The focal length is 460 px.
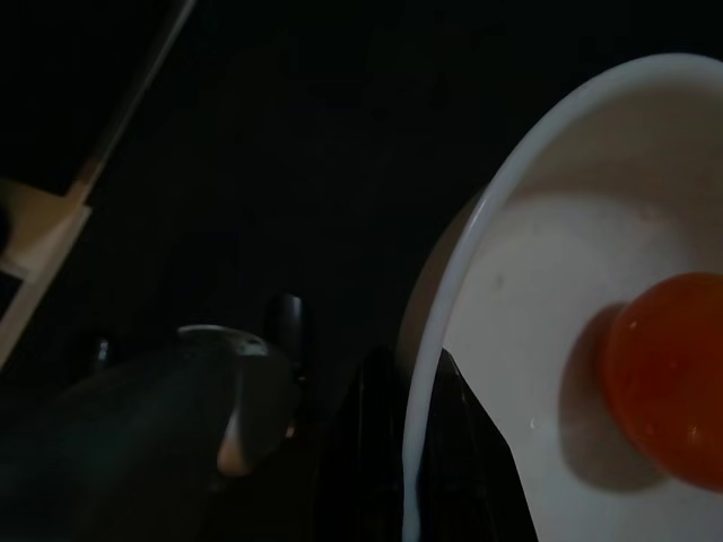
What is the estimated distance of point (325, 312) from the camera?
60.4 cm

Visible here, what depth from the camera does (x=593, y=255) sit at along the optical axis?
0.446ft

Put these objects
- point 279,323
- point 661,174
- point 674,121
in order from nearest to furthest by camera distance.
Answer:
point 674,121
point 661,174
point 279,323

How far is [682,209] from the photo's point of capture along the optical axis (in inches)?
5.34

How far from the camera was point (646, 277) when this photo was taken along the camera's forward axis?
0.458ft

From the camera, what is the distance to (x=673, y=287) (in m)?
0.124

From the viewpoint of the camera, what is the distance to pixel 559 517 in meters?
0.131

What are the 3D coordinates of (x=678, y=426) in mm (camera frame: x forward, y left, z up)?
(107, -75, -38)

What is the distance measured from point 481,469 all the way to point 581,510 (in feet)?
0.310

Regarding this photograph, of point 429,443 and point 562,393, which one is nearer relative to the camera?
point 429,443

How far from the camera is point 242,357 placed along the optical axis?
262 mm

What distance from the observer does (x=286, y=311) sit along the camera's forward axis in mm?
590

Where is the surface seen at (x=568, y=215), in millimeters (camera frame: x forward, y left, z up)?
(130, -59, 15)

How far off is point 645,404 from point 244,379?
202 millimetres

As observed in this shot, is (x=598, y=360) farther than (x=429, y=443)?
Yes

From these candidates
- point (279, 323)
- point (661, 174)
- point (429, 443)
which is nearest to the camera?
point (429, 443)

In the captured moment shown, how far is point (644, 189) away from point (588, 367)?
0.183ft

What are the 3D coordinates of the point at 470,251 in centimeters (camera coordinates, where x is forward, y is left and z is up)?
(7.1, -1.7, 0.2)

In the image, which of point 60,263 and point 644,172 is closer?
point 644,172

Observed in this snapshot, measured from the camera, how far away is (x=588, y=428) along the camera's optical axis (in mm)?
138

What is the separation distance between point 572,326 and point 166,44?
673 millimetres

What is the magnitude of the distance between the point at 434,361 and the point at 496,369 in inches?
2.41

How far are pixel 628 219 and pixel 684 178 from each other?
17 millimetres
